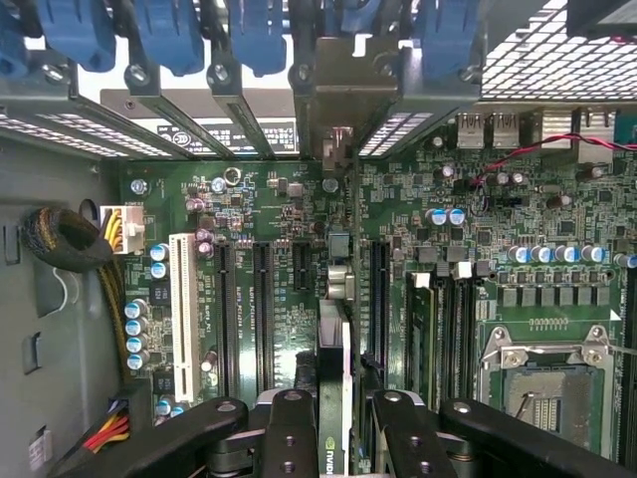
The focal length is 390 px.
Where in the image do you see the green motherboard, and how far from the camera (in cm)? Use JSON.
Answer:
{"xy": [269, 199], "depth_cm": 20.9}

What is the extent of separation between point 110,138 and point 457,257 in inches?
6.82

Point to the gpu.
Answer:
[337, 349]

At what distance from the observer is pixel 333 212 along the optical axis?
210 millimetres

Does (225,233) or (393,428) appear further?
(225,233)

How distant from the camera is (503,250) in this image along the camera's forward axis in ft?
0.699

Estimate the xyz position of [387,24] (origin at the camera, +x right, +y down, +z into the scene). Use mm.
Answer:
(16, -51, 91)

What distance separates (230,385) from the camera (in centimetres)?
21.3

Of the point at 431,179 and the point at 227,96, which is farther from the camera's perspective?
the point at 431,179

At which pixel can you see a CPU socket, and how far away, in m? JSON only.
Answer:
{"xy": [541, 369], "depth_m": 0.216}

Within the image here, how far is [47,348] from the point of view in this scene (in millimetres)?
160

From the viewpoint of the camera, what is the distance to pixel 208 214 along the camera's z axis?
208mm

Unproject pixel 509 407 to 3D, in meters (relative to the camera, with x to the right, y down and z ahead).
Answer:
(0.107, 0.092, 0.218)

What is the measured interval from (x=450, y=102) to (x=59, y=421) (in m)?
0.196

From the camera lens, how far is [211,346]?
8.31 inches

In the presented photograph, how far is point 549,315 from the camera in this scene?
8.51 inches

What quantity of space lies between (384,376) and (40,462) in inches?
6.24

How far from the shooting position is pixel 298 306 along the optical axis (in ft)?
0.697

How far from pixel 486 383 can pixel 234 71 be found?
0.676 feet
